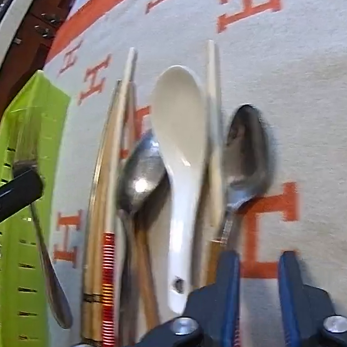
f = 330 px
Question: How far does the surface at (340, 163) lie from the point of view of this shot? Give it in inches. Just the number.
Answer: 4.7

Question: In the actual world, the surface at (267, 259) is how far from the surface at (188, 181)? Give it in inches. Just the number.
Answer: 2.2

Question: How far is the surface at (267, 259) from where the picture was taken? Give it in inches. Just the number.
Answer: 5.1

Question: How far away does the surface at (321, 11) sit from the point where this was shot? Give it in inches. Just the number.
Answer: 5.7

